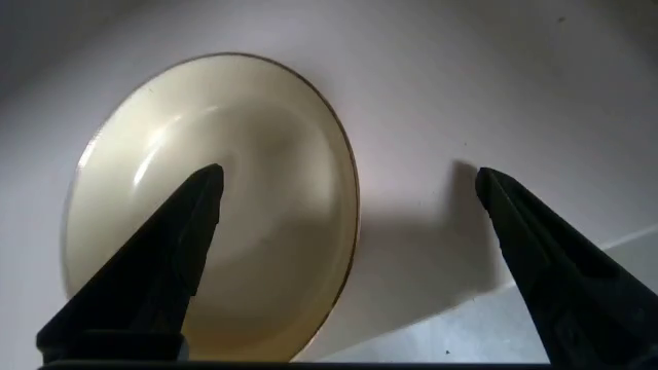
Query: How far from the camera would you say the point at (292, 108) is? In centimetres, please.
Result: Looks like 16cm.
Query: camera to the small gold-rimmed dish seen at (267, 206) distance pls
In centimetres, please.
Result: That's 17cm.
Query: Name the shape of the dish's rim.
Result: The rim is round.
Query: camera to the point at (229, 77) distance pls
In centimetres, please.
Result: Approximately 17cm.
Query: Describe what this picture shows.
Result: A pale, shallow dish with a thin dark rim sits on a light surface, with the black fingers of a gripper reaching in from the lower edge.
Query: What's the camera's distance to the point at (123, 154)? In centimetres, please.
Result: 18cm, roughly.
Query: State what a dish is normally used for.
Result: It is normally used for holding or serving food.
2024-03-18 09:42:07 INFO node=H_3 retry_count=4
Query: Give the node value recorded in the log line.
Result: H_3
